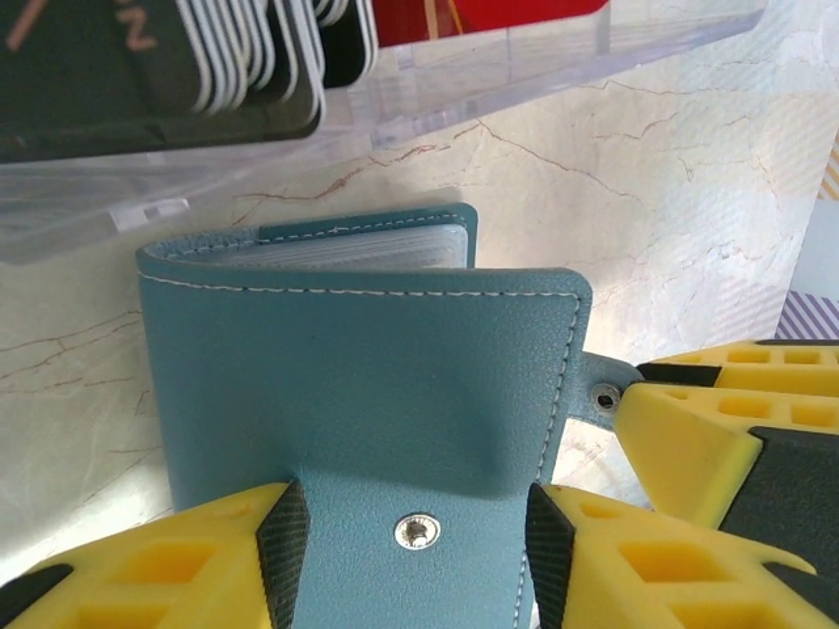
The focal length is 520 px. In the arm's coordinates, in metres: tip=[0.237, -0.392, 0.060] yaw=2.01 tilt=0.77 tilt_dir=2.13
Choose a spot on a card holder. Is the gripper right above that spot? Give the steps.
Card holder: pixel (354, 380)
Spot straight below the gripper: (403, 501)
Gap right in the picture: about -0.006 m
Gap up in the picture: about 0.025 m
Picture right, in the arm's axes = (cos(yaw), sin(yaw)) = (cos(2.01), sin(2.01)) = (-0.425, 0.905)
Picture up, in the arm's axes = (-sin(yaw), cos(yaw)) = (-0.905, -0.425)
Move = gap right * picture right + gap up * picture up = -0.006 * (-0.425, 0.905) + 0.025 * (-0.905, -0.425) = (-0.020, -0.016) m
Target = tip + move = (0.237, -0.392) + (-0.020, -0.016) = (0.217, -0.408) m
Distance to move = sqrt((-0.020)^2 + (-0.016)^2) = 0.026 m
Lined up (within 0.02 m)? 0.026 >= 0.02, so no
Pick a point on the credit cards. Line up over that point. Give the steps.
Credit cards: pixel (197, 59)
Spot straight below the gripper: (403, 501)
Gap right in the picture: about -0.036 m
Gap up in the picture: about 0.070 m
Picture right, in the arm's axes = (cos(yaw), sin(yaw)) = (cos(2.01), sin(2.01)) = (-0.425, 0.905)
Picture up, in the arm's axes = (-sin(yaw), cos(yaw)) = (-0.905, -0.425)
Move = gap right * picture right + gap up * picture up = -0.036 * (-0.425, 0.905) + 0.070 * (-0.905, -0.425) = (-0.048, -0.062) m
Target = tip + move = (0.237, -0.392) + (-0.048, -0.062) = (0.189, -0.454) m
Distance to move = sqrt((-0.048)^2 + (-0.062)^2) = 0.078 m
Lined up before the move (within 0.02 m)? 0.078 >= 0.02, so no
